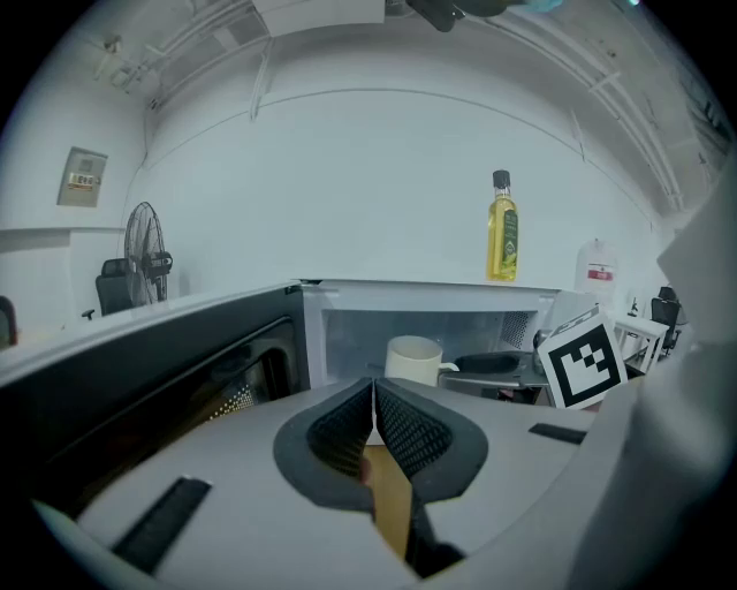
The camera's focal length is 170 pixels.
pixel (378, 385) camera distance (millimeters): 96
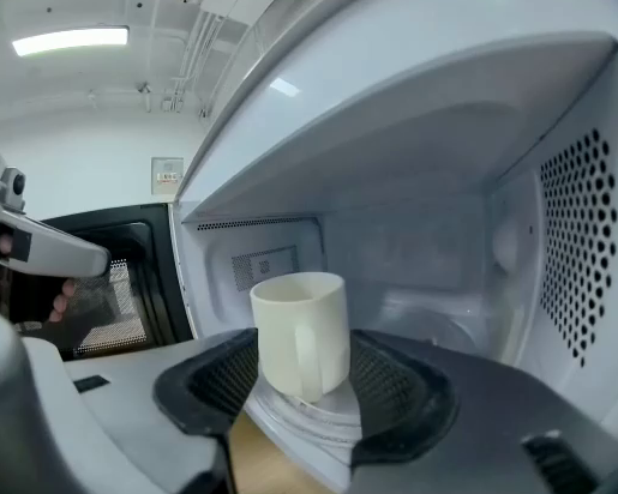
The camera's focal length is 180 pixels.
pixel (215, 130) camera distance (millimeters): 72
